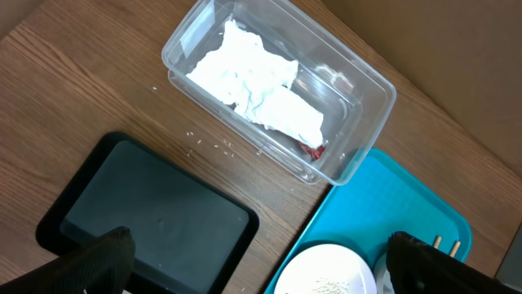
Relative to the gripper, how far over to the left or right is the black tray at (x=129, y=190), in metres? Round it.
0.21 m to the left, more or less.
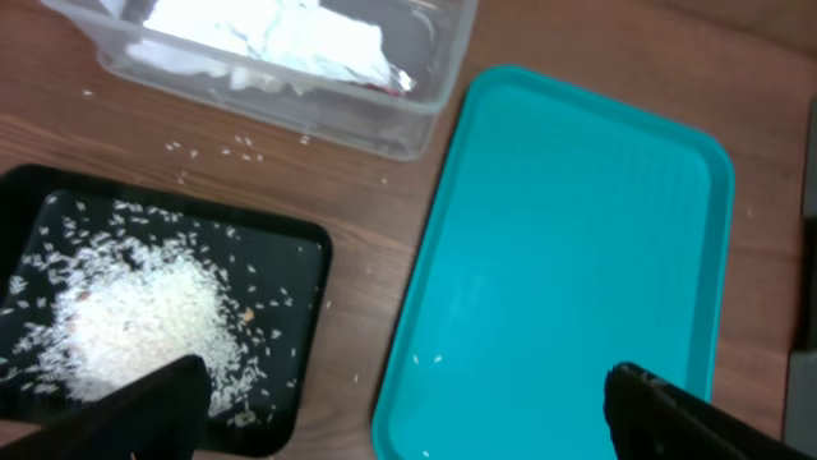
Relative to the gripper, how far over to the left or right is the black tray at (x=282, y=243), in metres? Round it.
0.12 m to the left, more or less.
